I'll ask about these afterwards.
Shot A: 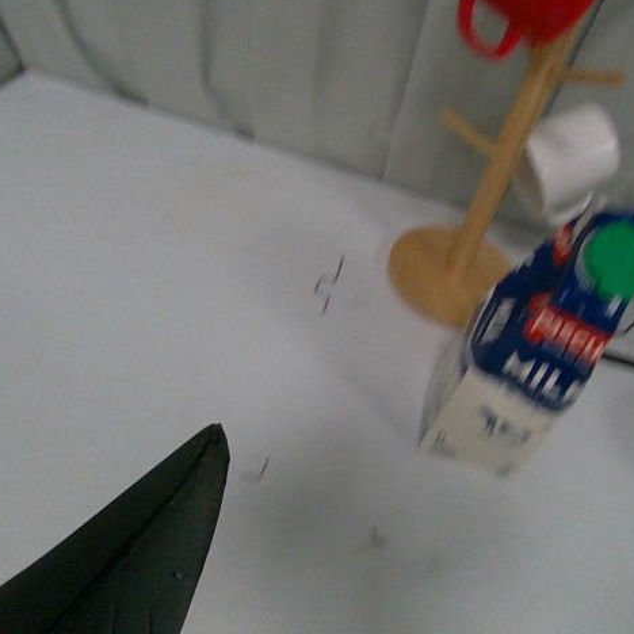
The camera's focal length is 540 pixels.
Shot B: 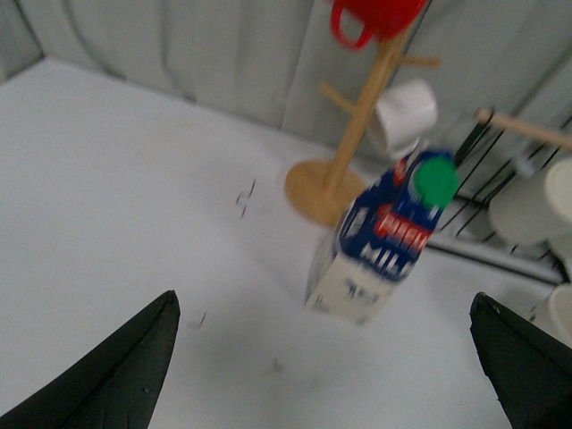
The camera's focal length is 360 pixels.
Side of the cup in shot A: right.
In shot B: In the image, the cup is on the right.
